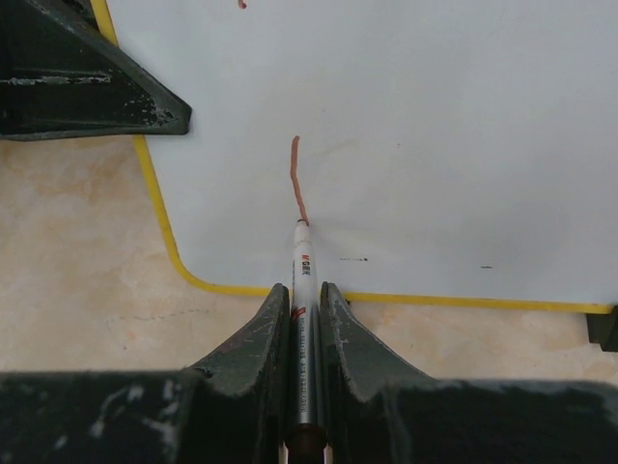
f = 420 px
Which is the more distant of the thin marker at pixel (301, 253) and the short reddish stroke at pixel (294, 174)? It would be the short reddish stroke.
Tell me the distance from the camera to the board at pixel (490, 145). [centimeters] That's 18.3 cm.
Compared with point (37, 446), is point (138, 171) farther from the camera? yes
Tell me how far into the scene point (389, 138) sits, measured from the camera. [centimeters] Its depth is about 19.1 cm.
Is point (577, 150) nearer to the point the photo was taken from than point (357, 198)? yes
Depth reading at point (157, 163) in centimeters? Roughly 22.2 cm from the viewpoint.
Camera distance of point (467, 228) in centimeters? It's roughly 21.0 cm from the lens.
